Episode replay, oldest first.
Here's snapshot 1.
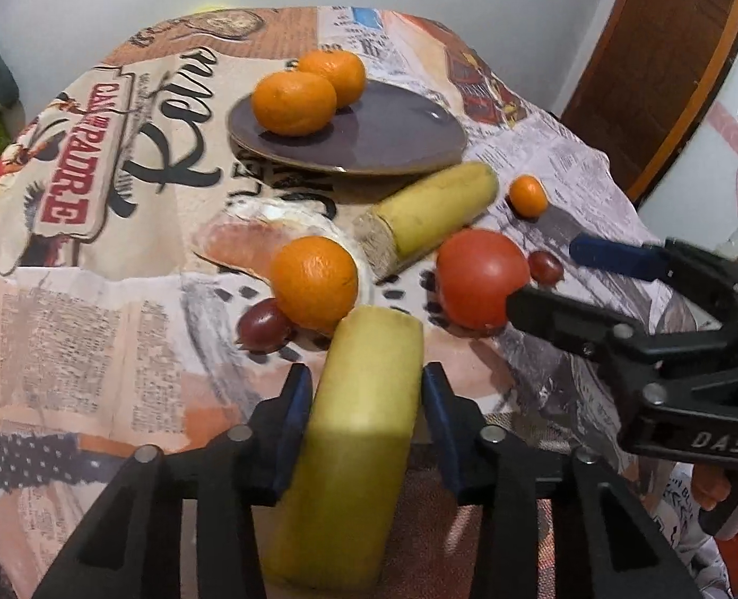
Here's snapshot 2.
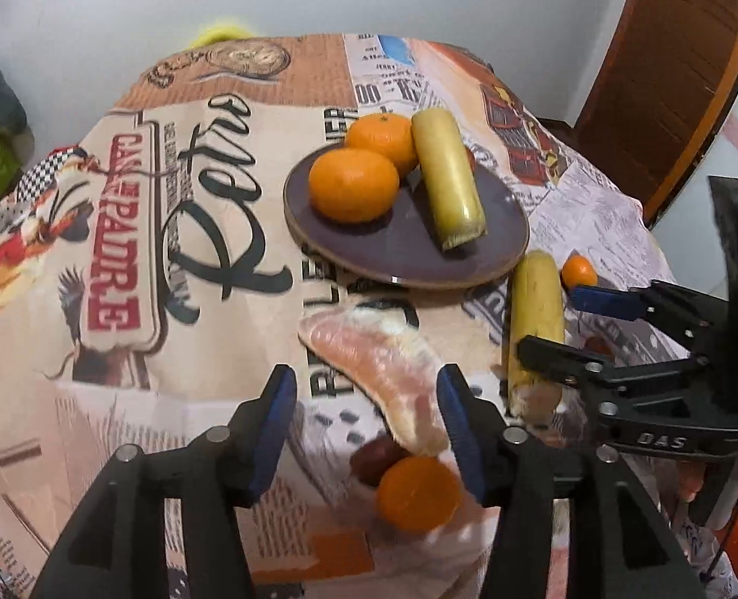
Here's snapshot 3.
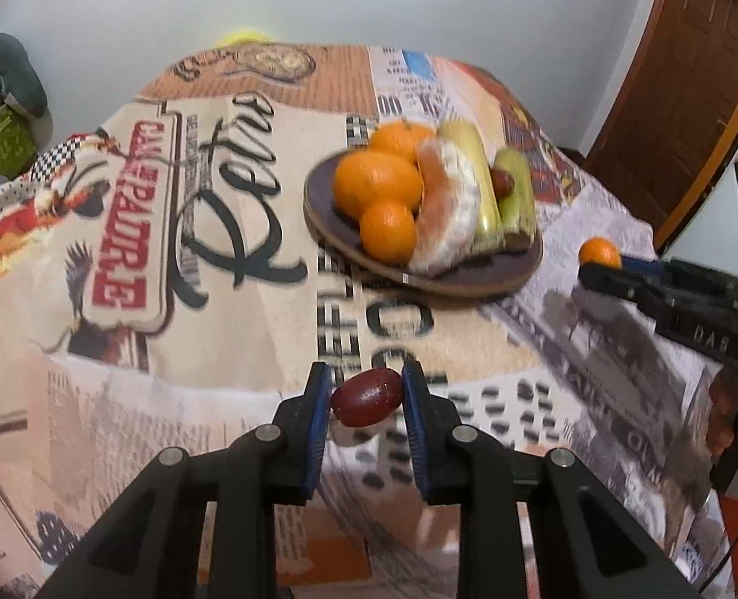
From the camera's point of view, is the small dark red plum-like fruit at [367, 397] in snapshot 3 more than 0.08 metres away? Yes.
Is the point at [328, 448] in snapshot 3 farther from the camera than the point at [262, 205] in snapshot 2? No.
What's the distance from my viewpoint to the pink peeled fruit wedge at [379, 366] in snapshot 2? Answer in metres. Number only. 0.165
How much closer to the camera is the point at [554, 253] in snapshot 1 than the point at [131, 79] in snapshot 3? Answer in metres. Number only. 0.551
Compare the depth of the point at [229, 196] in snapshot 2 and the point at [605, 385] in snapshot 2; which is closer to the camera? point at [605, 385] in snapshot 2
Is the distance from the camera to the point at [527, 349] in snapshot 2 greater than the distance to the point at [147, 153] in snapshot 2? No.
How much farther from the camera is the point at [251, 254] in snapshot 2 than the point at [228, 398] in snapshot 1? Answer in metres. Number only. 0.085
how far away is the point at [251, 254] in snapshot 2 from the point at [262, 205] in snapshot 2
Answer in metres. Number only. 0.050
